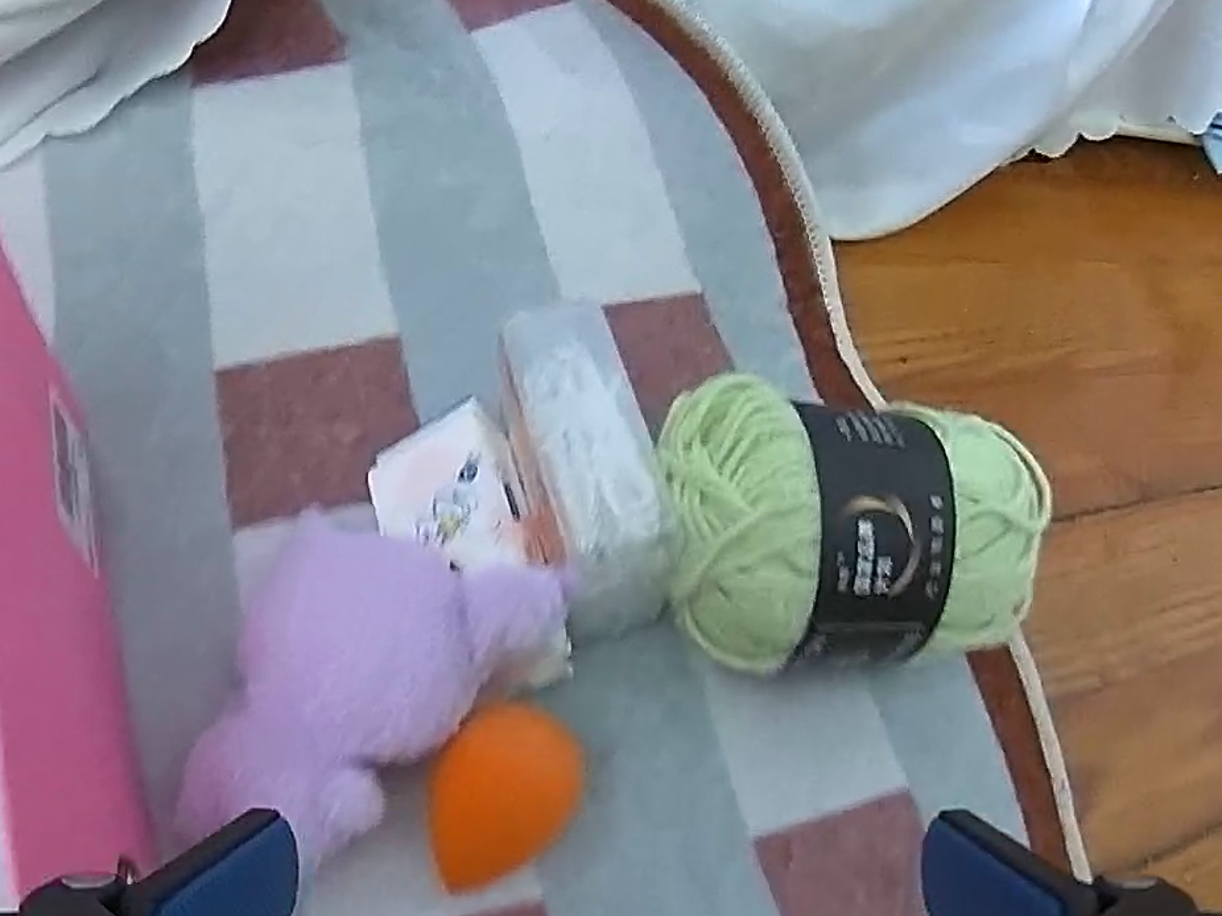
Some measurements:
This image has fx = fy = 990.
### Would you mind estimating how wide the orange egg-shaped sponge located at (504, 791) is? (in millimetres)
51 millimetres

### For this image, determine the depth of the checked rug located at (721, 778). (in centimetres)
29.3 centimetres

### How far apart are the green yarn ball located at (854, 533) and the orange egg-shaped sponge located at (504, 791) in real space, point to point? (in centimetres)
11.4 centimetres

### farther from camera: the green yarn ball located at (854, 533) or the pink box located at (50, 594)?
The green yarn ball

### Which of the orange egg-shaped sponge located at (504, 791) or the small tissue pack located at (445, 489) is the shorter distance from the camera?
The orange egg-shaped sponge

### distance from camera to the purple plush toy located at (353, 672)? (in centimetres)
24.1 centimetres

